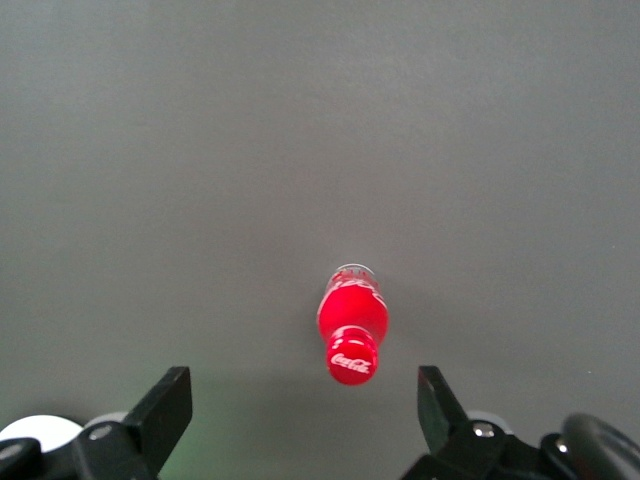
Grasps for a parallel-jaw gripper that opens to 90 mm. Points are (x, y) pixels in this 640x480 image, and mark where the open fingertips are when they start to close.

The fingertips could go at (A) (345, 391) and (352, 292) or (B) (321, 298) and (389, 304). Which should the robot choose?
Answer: A

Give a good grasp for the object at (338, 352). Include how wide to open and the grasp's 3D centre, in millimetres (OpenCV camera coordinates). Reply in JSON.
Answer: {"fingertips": [[310, 345], [393, 340]], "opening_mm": 50, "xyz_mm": [16, 63, 235]}

